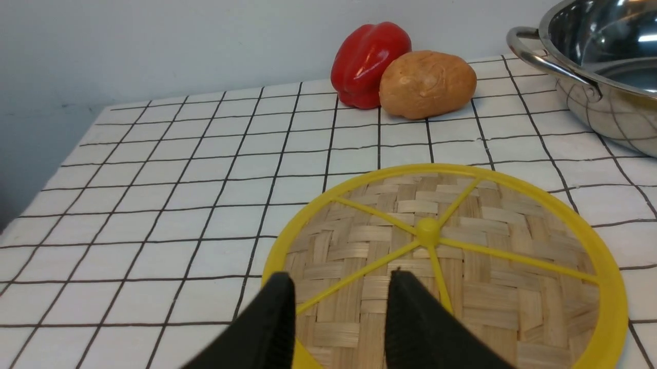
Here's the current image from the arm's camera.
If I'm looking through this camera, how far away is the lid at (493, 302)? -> Around 0.253 meters.
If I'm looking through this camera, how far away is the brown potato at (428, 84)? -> Around 0.420 meters.
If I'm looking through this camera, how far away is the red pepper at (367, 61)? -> Around 0.454 meters.
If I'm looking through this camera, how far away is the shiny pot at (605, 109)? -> Around 0.357 meters.
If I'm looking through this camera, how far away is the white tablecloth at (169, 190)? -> Around 0.423 meters.
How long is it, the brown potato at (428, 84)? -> Roughly 0.090 meters.
